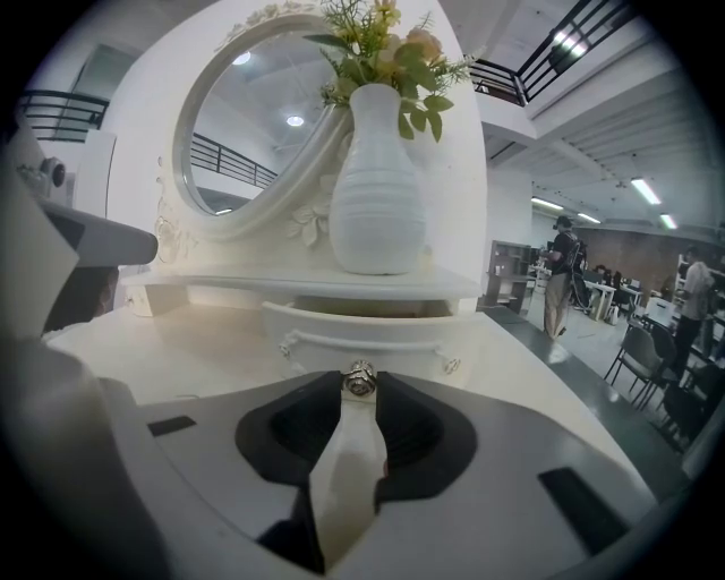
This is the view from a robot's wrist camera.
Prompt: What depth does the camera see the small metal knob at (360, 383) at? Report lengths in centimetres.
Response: 10.3 cm

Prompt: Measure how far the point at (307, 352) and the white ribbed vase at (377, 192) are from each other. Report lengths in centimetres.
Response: 13.7 cm

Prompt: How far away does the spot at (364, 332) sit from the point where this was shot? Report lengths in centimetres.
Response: 10.9 cm

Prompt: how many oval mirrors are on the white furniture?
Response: one

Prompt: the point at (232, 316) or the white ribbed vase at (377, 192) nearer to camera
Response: The white ribbed vase at (377, 192)

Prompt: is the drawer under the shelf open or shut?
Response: partly open

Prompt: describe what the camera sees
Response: A gripper is at the ornate knob of a white vanity's drawer, with an oval mirror and a white vase of flowers above it and people and chairs in the room behind.

